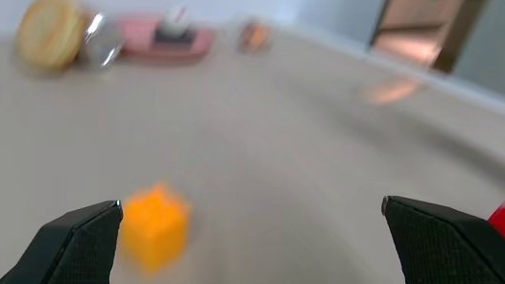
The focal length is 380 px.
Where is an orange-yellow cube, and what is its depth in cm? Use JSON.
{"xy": [156, 220], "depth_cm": 22.7}
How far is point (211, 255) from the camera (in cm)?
25.3
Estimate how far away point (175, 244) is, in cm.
24.1
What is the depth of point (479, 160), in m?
0.43
